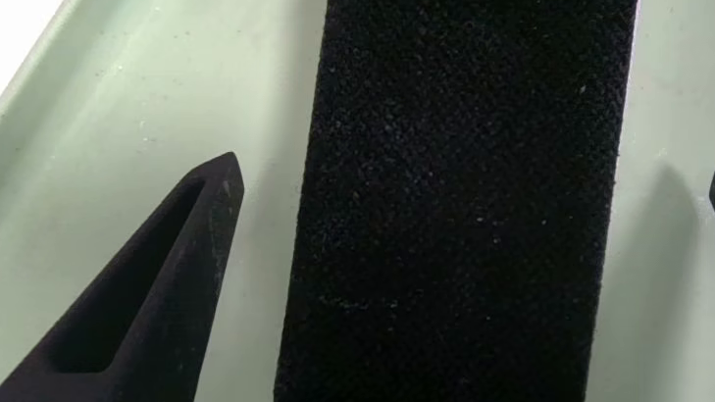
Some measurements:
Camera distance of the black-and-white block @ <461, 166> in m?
0.111
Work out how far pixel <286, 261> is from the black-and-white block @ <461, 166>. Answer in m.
0.053
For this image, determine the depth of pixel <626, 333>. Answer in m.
0.134
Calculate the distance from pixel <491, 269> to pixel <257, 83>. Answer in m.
0.072
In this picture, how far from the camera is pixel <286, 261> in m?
0.147
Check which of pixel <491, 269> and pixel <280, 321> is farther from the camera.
pixel <280, 321>
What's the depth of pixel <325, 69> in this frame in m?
0.116
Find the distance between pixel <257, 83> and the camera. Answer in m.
0.150
